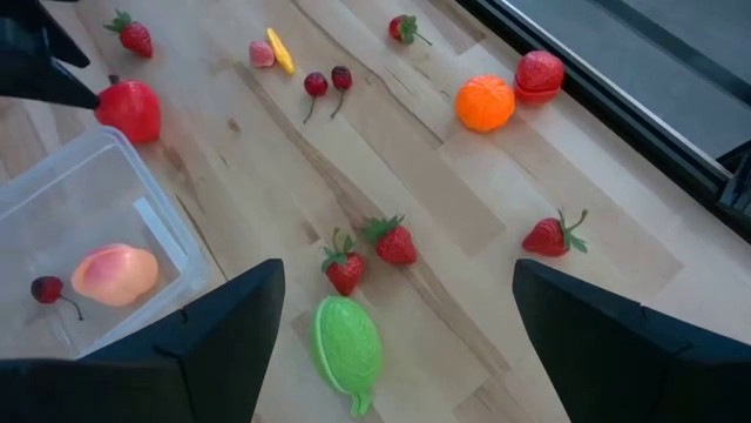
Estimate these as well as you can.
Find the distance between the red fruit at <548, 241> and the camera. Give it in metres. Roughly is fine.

roughly 0.30 m

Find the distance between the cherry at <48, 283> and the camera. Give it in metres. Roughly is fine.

roughly 0.33 m

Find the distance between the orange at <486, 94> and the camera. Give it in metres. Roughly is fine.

roughly 0.34 m

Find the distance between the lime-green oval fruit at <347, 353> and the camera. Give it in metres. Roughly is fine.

roughly 0.26 m

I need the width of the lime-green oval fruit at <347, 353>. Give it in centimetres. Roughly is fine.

roughly 5 cm

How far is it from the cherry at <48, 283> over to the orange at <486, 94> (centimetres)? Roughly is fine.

roughly 42 cm

